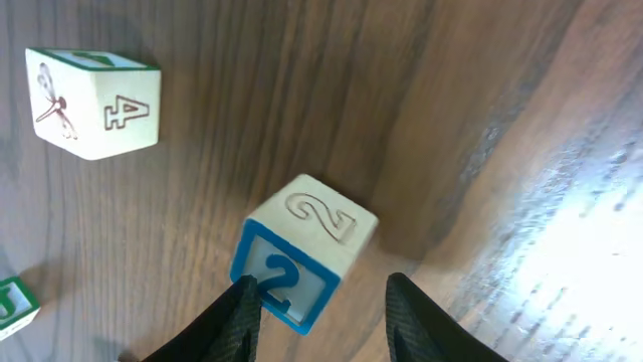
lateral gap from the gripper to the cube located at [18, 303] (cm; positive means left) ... 20.7
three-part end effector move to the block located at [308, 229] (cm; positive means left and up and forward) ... 0.2, 2.1, 0.5
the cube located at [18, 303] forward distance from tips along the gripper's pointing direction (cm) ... 9.4
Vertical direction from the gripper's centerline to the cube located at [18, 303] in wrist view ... down
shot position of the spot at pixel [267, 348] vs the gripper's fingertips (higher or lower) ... lower
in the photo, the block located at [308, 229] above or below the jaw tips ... above
